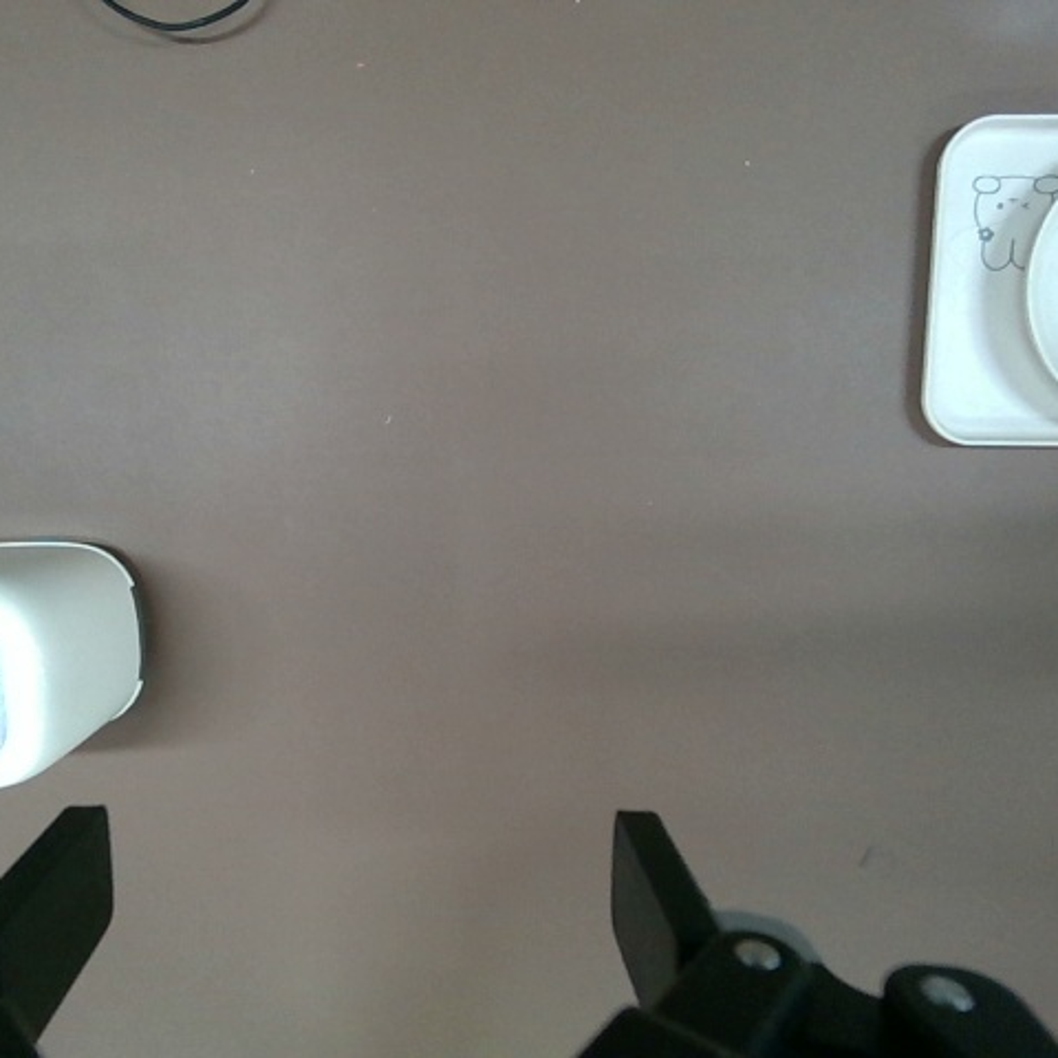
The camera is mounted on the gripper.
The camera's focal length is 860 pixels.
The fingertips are 0.46 m off the work surface.
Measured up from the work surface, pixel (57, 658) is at 0.14 m.
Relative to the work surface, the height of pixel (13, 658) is 0.16 m.
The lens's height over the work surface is 0.61 m.
